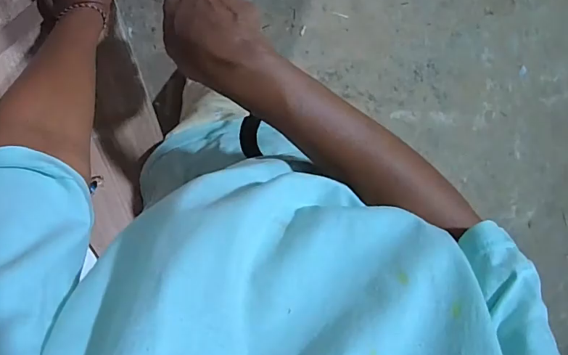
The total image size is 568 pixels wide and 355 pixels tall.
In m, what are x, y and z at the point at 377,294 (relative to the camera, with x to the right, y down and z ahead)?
(0.048, 0.056, 0.212)

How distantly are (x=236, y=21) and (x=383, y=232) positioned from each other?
0.553 ft

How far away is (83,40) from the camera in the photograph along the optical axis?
1.039ft

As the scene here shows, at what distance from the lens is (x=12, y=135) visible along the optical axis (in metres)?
0.21

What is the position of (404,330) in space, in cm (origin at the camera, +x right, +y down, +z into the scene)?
(6.0, 7.0, 19.9)

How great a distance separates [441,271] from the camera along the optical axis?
0.739 ft

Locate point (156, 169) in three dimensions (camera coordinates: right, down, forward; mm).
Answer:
(-125, -9, 427)

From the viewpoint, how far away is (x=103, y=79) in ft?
1.41

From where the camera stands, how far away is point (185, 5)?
0.984ft

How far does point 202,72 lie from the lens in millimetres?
286

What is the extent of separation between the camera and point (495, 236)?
0.26m

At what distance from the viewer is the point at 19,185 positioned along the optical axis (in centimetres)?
18.4

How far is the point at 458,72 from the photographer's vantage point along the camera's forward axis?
4.398 feet
